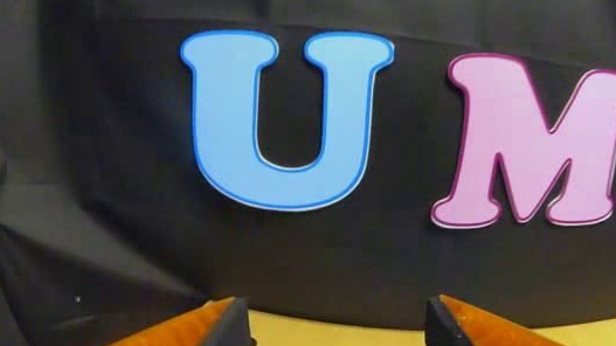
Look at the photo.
the spot at pixel (163, 5)-the spot at pixel (140, 243) closer to camera: the spot at pixel (163, 5)
line length the spot at pixel (87, 87) to the spot at pixel (178, 305): 55.5 centimetres
the spot at pixel (157, 310) camera range: 76.4 centimetres
the spot at pixel (352, 166) distance from viewpoint: 56.7 centimetres
the spot at pixel (87, 87) z distance from camera: 62.4 centimetres
